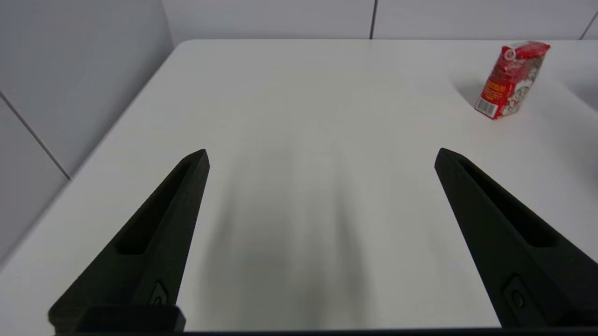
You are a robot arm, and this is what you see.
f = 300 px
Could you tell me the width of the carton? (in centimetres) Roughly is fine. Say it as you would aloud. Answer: Five centimetres
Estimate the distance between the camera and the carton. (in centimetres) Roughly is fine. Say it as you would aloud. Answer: Thirty-six centimetres
